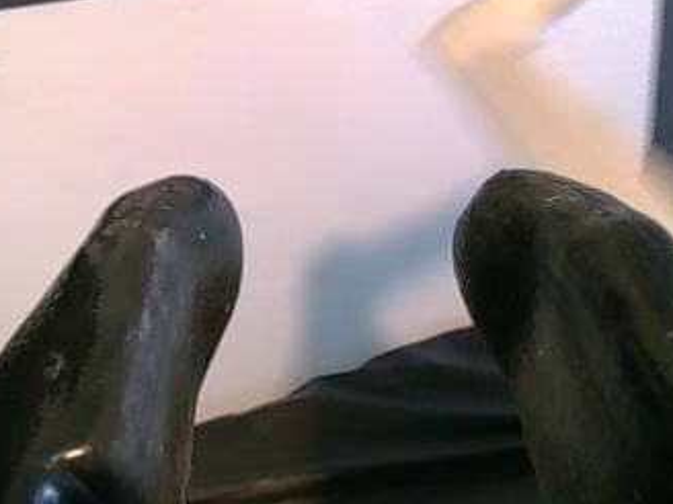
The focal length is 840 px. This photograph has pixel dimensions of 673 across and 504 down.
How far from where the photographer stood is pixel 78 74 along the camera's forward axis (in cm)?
60.2

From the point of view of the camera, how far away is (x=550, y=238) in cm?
8.1

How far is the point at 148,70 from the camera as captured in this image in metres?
0.62

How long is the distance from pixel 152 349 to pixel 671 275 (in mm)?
43

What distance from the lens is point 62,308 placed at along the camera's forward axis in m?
0.07

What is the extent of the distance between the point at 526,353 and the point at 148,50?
0.58 m

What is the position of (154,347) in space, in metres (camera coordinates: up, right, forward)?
(-0.008, -0.015, 0.067)

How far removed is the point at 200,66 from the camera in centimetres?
64.3

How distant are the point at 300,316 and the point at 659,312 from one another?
722 mm

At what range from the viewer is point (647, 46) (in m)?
0.86

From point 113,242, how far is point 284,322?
706 mm

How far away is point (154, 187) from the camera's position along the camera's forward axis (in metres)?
0.09

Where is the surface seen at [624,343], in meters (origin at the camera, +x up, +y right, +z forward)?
(-0.007, 0.023, 0.068)

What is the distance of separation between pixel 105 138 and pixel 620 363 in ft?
1.98

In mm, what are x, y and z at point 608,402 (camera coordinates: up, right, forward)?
(-12, 22, 70)

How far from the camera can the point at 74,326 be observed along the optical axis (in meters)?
0.07

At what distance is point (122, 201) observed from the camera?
8.8 cm
